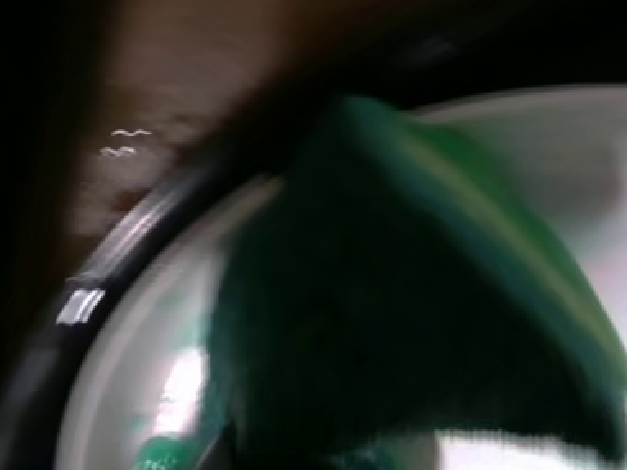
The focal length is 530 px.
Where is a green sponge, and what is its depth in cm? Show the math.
Location: (410, 318)
Opposite edges: (221, 281), (589, 286)
Apparent span = √((589 − 221)² + (286 − 281)²) = 368 px
True span ≈ 7.4 cm
Depth = focal length × true span / apparent span = 530 × 7.4 / 368 = 10.7 cm
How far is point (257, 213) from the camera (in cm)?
10.6
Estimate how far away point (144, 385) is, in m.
0.118
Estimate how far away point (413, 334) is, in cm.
10.7
